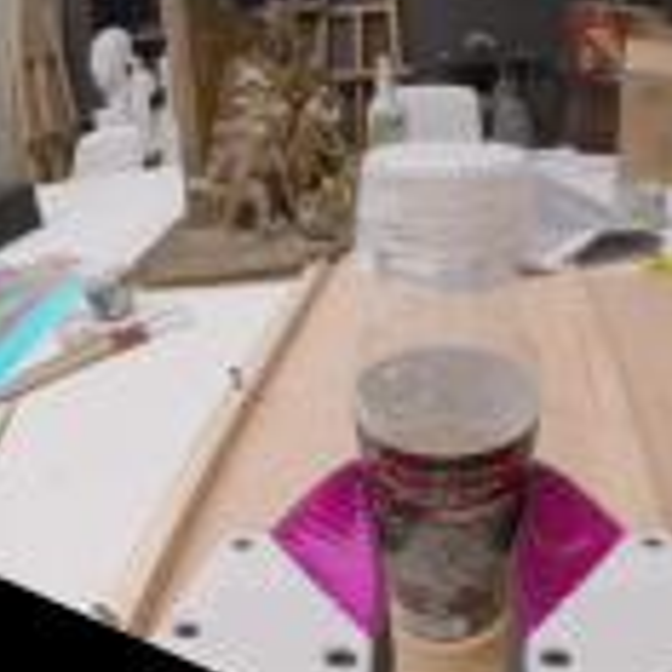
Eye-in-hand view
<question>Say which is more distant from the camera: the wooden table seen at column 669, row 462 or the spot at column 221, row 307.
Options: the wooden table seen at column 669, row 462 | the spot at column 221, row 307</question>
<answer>the spot at column 221, row 307</answer>
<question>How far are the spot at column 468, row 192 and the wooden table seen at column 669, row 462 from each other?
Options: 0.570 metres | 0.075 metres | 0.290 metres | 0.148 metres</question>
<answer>0.290 metres</answer>
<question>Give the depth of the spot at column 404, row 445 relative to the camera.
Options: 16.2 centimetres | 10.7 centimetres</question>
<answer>10.7 centimetres</answer>
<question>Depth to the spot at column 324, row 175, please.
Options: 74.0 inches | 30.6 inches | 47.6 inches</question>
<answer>30.6 inches</answer>
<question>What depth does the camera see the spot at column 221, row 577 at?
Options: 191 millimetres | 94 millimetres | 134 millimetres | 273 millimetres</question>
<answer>94 millimetres</answer>
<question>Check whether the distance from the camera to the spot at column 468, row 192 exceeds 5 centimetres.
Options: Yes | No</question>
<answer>Yes</answer>
